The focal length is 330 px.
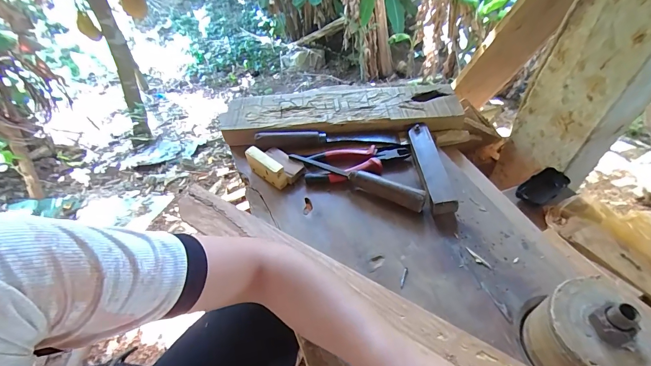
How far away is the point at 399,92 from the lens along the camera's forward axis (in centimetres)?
67.2

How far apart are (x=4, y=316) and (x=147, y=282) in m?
0.088

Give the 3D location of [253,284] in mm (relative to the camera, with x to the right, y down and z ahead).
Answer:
(-76, 107, 357)

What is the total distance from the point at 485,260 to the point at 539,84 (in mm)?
411

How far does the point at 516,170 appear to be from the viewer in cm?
76.1

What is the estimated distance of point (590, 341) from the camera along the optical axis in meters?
0.311

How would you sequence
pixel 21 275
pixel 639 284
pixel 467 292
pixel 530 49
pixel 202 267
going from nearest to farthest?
pixel 21 275
pixel 202 267
pixel 467 292
pixel 639 284
pixel 530 49

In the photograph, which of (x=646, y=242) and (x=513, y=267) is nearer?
(x=513, y=267)

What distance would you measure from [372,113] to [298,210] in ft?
0.789

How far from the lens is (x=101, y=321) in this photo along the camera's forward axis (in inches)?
10.91

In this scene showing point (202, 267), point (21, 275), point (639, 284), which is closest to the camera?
point (21, 275)

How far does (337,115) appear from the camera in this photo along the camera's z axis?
0.639 meters

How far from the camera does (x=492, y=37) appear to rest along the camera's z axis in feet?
2.459

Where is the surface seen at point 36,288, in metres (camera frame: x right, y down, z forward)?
(-0.189, 0.069, 0.227)

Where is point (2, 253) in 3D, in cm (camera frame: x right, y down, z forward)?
(-20.1, 4.4, 21.6)

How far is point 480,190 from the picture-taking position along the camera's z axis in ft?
1.777

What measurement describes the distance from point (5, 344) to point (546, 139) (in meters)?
0.817

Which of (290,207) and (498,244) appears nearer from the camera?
(498,244)

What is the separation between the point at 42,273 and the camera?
0.753 feet

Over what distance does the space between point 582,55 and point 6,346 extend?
78.4 centimetres

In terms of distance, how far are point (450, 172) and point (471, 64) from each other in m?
0.436

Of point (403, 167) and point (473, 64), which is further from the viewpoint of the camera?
point (473, 64)

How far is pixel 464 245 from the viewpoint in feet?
1.530
